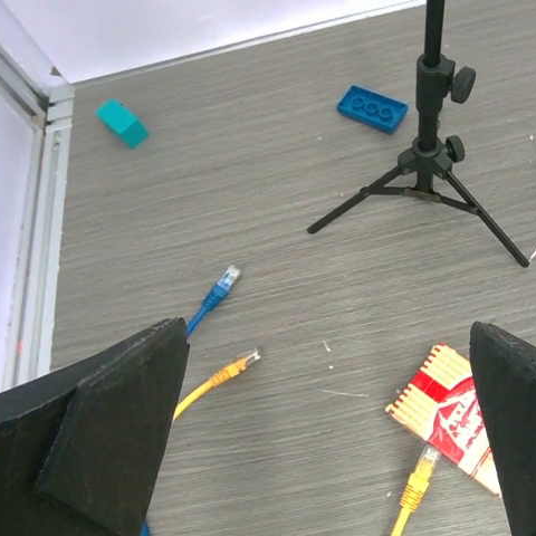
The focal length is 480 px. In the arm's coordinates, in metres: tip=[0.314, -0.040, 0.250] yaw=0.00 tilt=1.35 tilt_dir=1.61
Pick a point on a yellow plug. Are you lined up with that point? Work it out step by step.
Yellow plug: at (245, 362)
Going straight down, the gripper lands at: (375, 438)
Gap right in the picture ≈ -0.101 m
Gap up in the picture ≈ 0.058 m
Picture right, in the arm's axes = (cos(yaw), sin(yaw)) = (cos(0.00), sin(0.00)) = (1.000, 0.000)
Picture up, in the arm's axes = (-sin(yaw), cos(yaw)) = (0.000, 1.000)
Move = gap right × picture right + gap up × picture up = -0.101 × (1.000, 0.000) + 0.058 × (0.000, 1.000) = (-0.101, 0.058) m
Target = tip + move = (0.314, -0.040) + (-0.101, 0.058) = (0.213, 0.018) m
Length of the move = √((-0.101)² + 0.058²) = 0.116 m
Lined up (within 0.02 m)? 0.116 ≥ 0.02, so no
